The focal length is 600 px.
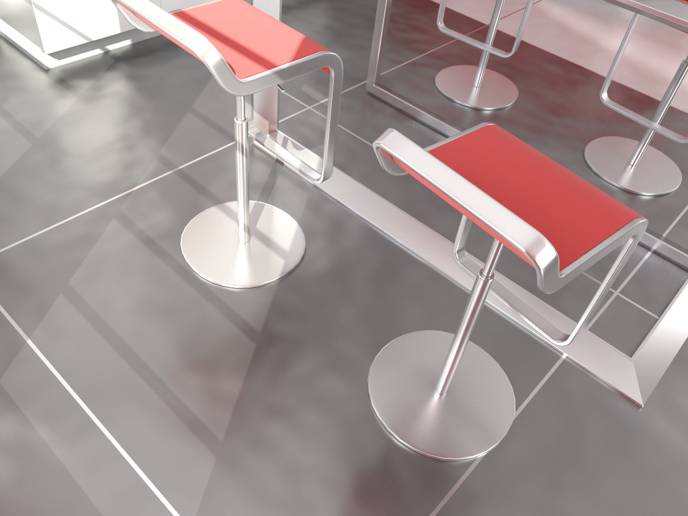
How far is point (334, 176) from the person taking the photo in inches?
90.2

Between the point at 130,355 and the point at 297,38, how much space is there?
38.6 inches

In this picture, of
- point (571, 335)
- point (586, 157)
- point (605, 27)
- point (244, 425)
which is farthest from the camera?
point (605, 27)

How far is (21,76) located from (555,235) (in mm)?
2508

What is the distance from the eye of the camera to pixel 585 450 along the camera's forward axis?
1.61 m

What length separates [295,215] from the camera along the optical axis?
2167 mm

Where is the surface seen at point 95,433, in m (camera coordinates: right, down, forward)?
(-0.63, 0.44, 1.51)

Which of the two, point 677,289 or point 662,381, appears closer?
point 662,381

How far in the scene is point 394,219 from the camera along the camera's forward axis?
7.07 ft

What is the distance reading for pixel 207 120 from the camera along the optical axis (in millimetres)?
2540

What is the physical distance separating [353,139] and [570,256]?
1.63 metres

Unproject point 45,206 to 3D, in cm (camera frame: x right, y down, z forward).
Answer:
(-104, -18, 207)

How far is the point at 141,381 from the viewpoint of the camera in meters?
1.63

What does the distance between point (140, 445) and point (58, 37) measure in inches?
77.2

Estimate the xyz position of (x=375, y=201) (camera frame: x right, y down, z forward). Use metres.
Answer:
(0.12, -0.21, 2.21)

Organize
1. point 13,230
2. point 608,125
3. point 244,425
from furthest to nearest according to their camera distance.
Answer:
1. point 608,125
2. point 13,230
3. point 244,425

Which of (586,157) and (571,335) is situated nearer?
(571,335)

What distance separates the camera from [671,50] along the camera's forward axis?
3.55 meters

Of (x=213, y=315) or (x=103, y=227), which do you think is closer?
(x=213, y=315)

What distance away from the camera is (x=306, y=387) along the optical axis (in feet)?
5.46

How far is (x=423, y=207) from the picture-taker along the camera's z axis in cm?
227

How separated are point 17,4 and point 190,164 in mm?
1113

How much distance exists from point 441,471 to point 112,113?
6.39 feet
